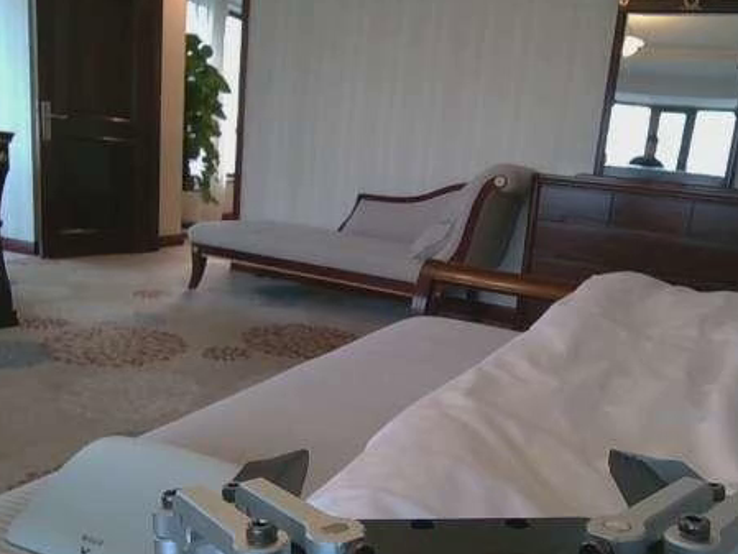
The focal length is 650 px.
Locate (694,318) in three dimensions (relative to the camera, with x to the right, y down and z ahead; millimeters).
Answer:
(623, 78, 1191)

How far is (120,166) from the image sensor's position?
457.2 cm

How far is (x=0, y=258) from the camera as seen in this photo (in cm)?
274.6

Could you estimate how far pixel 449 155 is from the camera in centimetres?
377.8

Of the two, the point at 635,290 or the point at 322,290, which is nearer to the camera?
the point at 635,290

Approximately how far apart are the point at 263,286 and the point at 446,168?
1297 mm

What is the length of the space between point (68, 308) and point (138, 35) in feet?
7.320

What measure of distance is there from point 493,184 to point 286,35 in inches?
75.86

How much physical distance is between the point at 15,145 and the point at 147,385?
2.579 meters

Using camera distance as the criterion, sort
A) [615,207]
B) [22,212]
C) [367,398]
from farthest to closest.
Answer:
1. [22,212]
2. [615,207]
3. [367,398]

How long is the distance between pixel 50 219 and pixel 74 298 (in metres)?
1.064

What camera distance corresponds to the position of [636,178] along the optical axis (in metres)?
3.297

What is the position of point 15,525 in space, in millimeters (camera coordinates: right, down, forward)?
(-350, 247, 657)

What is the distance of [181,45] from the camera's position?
15.775ft

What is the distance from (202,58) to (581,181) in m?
3.208

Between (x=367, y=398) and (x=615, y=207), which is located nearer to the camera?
(x=367, y=398)

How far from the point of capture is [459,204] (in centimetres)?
314.5

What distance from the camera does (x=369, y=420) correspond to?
1.040 m

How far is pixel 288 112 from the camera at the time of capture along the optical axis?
421.1 centimetres

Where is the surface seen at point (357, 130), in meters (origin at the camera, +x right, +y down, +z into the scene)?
(-0.063, -0.884, 4.018)

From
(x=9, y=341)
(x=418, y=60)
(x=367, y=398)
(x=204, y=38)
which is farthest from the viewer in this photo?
(x=204, y=38)

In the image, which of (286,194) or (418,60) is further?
(286,194)

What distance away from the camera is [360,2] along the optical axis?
12.841 feet
